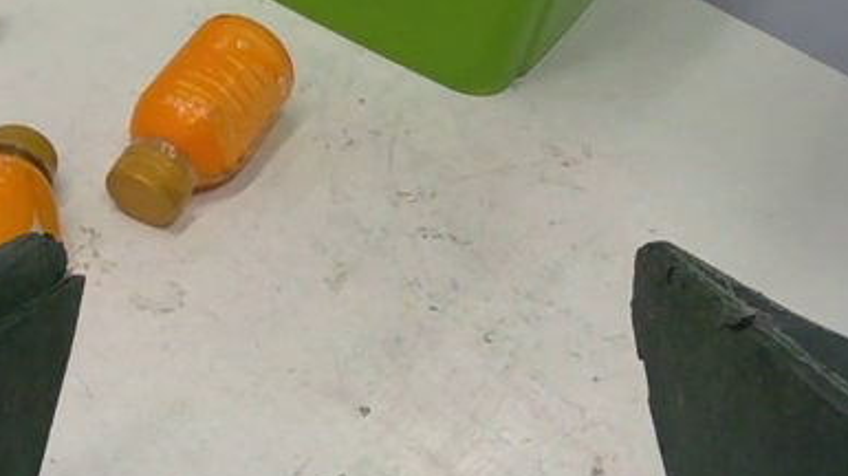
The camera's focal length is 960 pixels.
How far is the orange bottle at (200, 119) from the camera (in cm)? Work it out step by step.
Actual size ≈ 12.4 cm
Edge pixels: (123, 211), (272, 34)
Size in pixels = sqrt((272 - 123)^2 + (211 - 34)^2) = 231 px
Distance = focal length * actual size / size in pixels = 960 * 12.4 / 231 = 51.5 cm
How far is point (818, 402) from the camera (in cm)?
8.5
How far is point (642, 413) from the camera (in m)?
0.457
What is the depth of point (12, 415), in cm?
12.4
